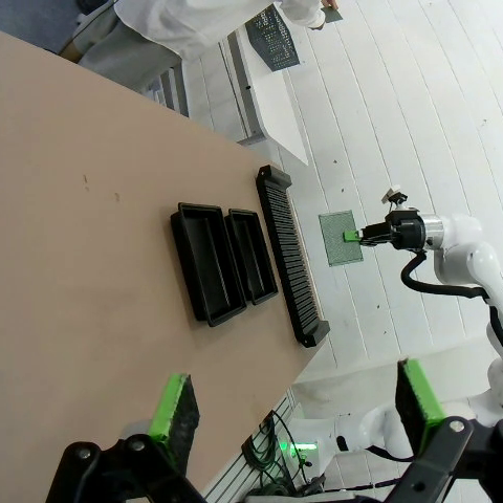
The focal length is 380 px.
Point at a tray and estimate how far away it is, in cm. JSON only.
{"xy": [225, 290], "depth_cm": 65.8}
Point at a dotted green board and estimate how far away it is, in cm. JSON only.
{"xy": [342, 252], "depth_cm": 82.0}
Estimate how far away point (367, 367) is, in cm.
209.7
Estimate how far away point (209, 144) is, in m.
0.746
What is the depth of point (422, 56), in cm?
202.8
